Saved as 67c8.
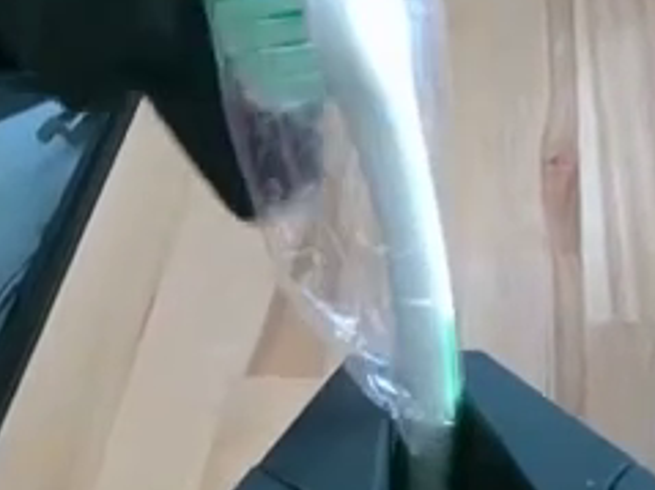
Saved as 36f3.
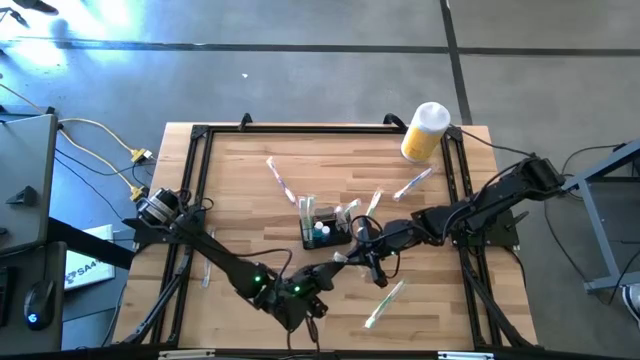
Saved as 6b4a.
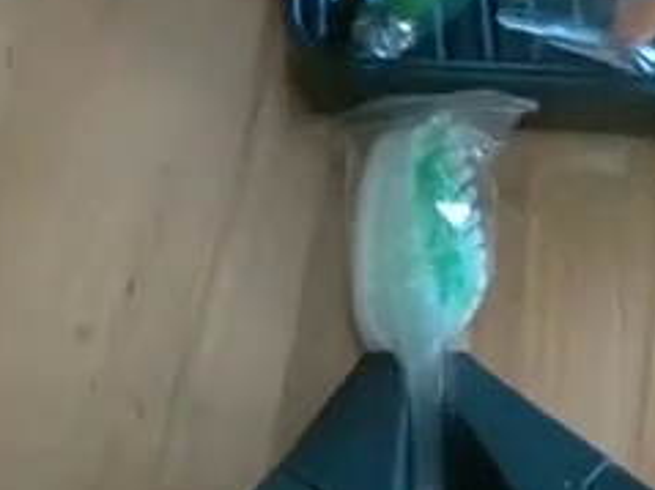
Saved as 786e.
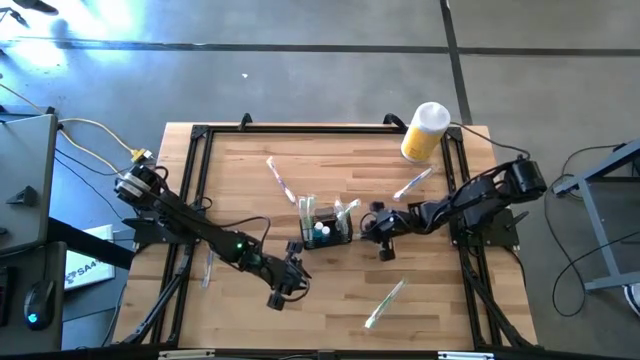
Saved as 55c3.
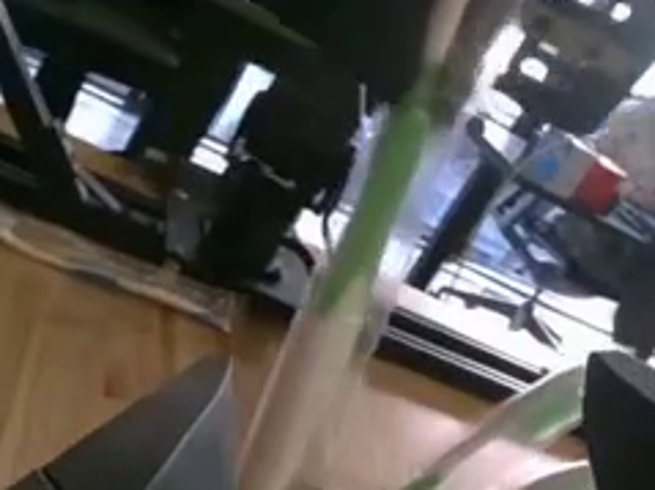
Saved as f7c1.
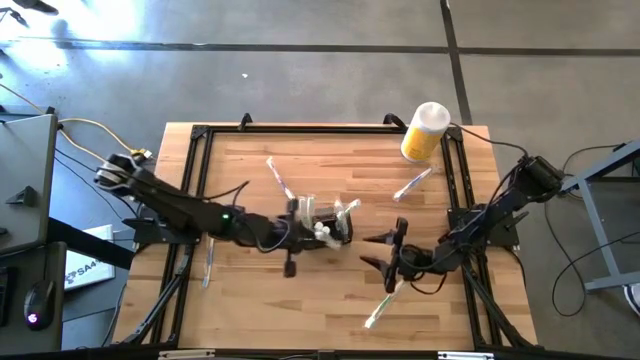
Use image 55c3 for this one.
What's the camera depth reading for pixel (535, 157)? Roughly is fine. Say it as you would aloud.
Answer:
one hundred two inches
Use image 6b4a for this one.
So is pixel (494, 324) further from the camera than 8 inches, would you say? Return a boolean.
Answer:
false
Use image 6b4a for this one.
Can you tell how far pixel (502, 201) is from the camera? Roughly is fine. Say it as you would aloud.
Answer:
four inches
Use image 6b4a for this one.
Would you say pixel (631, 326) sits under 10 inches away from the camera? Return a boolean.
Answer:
true
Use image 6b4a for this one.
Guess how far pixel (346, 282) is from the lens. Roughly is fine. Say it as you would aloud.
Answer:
four inches
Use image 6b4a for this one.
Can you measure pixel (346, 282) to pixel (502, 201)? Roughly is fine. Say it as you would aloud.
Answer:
one inch
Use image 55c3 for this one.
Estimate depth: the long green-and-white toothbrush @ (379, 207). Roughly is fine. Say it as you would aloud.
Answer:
seven inches
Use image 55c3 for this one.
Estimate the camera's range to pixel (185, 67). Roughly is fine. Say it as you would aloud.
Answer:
thirty-nine inches
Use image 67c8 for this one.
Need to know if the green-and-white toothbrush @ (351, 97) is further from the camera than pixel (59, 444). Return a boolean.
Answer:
false
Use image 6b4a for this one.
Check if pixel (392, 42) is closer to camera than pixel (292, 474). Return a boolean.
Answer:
false
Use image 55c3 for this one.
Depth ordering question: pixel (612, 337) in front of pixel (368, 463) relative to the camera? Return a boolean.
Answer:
false
